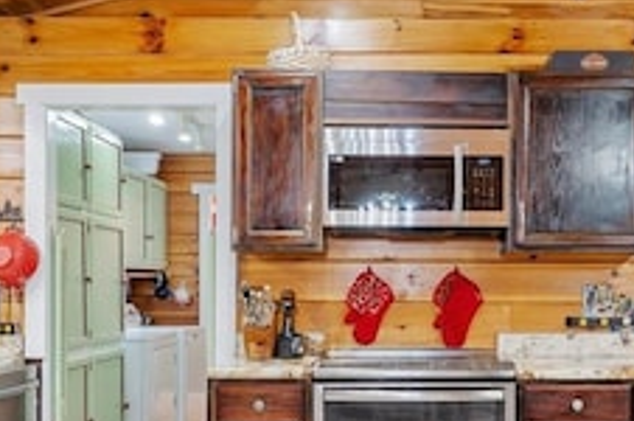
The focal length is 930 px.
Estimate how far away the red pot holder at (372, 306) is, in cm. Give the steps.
Edges: (382, 276), (352, 340)
True span ≈ 30.7 cm
Span in the image = √((382 − 352)² + (340 − 276)²) = 71 px
Depth = focal length × true span / span in the image = 930 × 30.7 / 71 = 402.1 cm
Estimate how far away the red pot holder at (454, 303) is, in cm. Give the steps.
Edges: (470, 277), (441, 343)
True span ≈ 31.6 cm
Span in the image = √((470 − 441)² + (343 − 277)²) = 72 px
Depth = focal length × true span / span in the image = 930 × 31.6 / 72 = 408.2 cm
